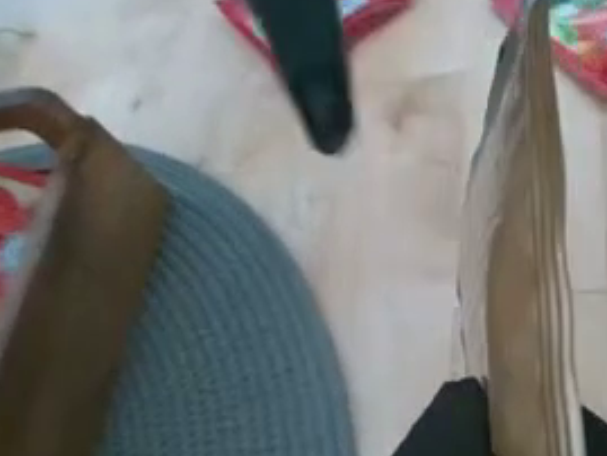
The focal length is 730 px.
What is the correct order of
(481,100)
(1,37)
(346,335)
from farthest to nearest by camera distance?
(1,37)
(481,100)
(346,335)

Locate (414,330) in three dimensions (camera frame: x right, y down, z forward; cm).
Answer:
(3.4, 3.2, 22.1)

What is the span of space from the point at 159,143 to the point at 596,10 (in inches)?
7.21

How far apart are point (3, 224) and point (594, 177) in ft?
0.636

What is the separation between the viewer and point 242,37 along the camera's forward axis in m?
0.339

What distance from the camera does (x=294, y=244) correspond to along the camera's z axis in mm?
261

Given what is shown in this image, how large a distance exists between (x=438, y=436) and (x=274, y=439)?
0.149 meters

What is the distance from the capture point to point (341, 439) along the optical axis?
0.212m

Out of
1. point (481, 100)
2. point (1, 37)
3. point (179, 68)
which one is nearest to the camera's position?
point (481, 100)

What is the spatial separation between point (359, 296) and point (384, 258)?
1.5 centimetres

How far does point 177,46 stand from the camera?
35.7 cm

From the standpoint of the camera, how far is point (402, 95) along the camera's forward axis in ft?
0.908

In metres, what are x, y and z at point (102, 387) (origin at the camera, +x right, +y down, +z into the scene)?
(-0.067, 0.054, 0.258)

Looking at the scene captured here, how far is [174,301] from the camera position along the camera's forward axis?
27.0cm

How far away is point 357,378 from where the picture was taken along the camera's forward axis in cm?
22.1

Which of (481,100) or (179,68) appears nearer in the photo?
(481,100)

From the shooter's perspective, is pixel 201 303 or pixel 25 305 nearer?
pixel 25 305

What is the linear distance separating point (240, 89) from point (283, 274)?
3.96 inches

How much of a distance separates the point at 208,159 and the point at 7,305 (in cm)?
10.2

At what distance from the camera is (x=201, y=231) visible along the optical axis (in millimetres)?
283

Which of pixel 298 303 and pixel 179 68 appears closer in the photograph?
pixel 298 303

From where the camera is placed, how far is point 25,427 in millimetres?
233

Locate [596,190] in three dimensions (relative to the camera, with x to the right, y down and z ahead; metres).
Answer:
(0.092, -0.012, 0.219)
